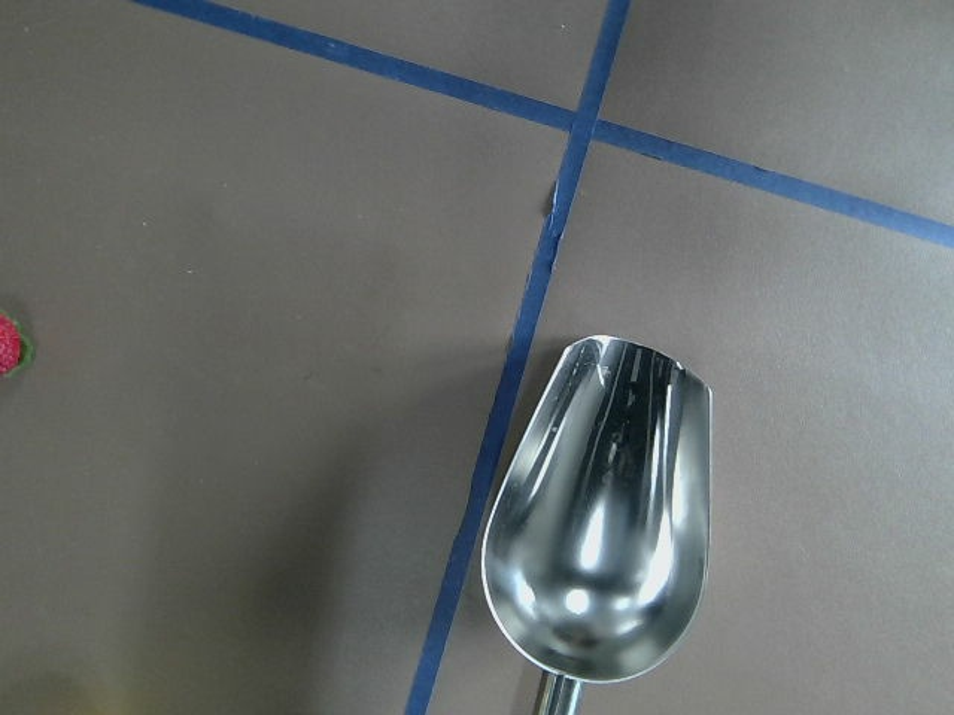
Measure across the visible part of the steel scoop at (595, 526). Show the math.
True size: about 15.5 cm
Opposite edges: (593, 682), (598, 335)
Size in the image = sqrt((598 - 593)^2 + (682 - 335)^2) = 347 px
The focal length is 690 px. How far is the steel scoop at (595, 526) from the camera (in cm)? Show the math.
Distance = focal length * true size / size in the image = 690 * 15.5 / 347 = 30.8 cm
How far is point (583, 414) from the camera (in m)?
0.310
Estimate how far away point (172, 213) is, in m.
0.317
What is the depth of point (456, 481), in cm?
32.9
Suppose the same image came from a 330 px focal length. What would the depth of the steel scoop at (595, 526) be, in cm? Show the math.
Distance = focal length * true size / size in the image = 330 * 15.5 / 347 = 14.7 cm
